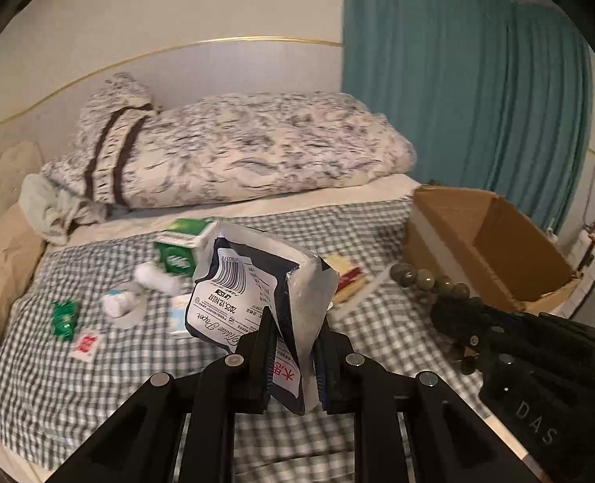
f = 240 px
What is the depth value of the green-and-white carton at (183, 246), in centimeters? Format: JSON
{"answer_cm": 35.4}
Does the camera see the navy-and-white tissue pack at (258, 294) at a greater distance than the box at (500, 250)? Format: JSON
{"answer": false}
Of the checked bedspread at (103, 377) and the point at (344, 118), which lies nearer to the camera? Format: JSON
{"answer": "checked bedspread at (103, 377)"}
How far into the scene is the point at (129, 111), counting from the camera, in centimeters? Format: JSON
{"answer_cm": 50.9}
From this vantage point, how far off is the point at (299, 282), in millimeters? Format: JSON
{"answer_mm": 92}
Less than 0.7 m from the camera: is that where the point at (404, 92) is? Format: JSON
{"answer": false}
